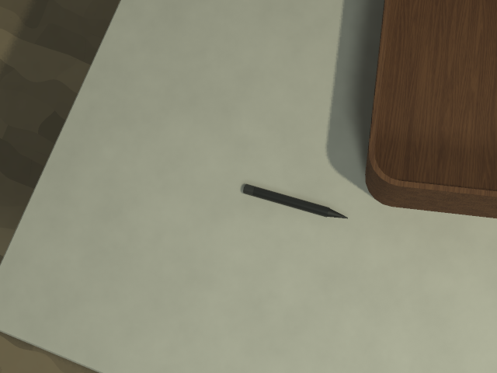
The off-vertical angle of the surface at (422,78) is 90 degrees.
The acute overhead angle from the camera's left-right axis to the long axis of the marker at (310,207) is 17 degrees.
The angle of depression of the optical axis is 78 degrees.
